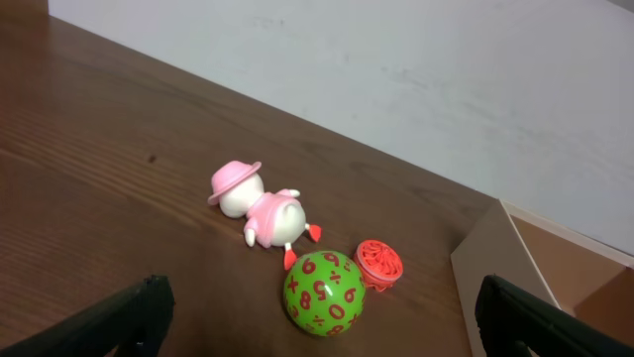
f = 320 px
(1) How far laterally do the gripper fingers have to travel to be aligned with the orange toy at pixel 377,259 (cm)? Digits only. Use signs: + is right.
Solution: 6.0
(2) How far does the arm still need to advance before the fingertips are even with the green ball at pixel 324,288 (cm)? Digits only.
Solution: 10.5
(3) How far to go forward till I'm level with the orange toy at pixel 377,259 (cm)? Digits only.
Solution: 19.2
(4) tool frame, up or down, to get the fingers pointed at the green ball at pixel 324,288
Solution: down
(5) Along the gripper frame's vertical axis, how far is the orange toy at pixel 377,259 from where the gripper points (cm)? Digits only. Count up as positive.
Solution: -14.8
